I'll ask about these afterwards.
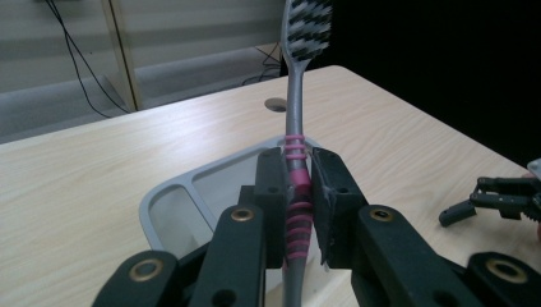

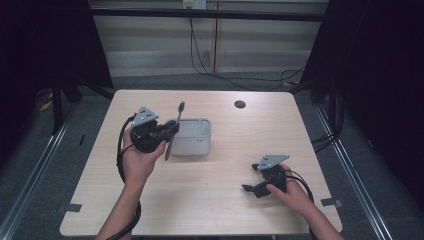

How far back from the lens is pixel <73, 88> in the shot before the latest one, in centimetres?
The z-distance from the camera to pixel <73, 88> in the shot before the latest one is 144.5 cm.

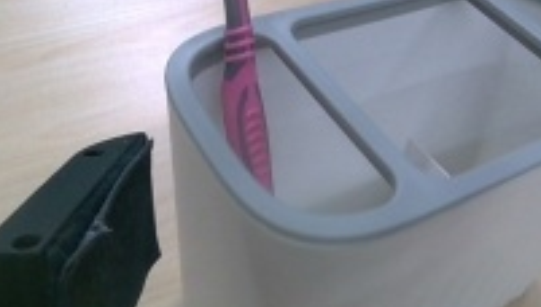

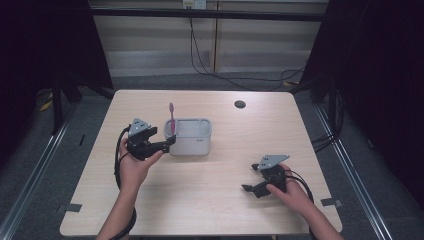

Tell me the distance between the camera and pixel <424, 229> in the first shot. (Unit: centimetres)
Measured from the camera, pixel <424, 229> in the first shot is 33.0 cm away.

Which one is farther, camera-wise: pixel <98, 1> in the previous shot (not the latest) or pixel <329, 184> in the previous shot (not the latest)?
Of pixel <98, 1> in the previous shot (not the latest) and pixel <329, 184> in the previous shot (not the latest), the camera is farther from pixel <98, 1> in the previous shot (not the latest).

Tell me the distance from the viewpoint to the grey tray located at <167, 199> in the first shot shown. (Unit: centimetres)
From the look of it, the grey tray located at <167, 199> in the first shot shown is 19.3 cm from the camera.

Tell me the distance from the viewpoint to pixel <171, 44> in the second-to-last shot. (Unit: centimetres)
Pixel <171, 44> in the second-to-last shot is at a depth of 34.2 cm.

